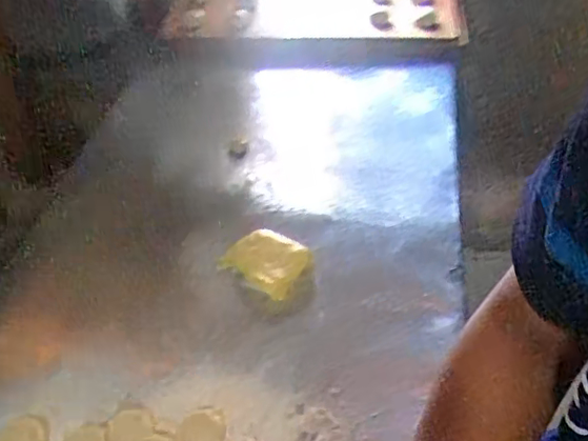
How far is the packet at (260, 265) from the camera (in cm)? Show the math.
Edge pixels: (228, 248), (291, 293)
Actual span ≈ 10.6 cm
Span in pixels = √((291 - 228)² + (293 - 248)²) = 77 px
Focal length ≈ 630 px
Depth = focal length · actual span / span in pixels = 630 · 10.6 / 77 = 86.7 cm
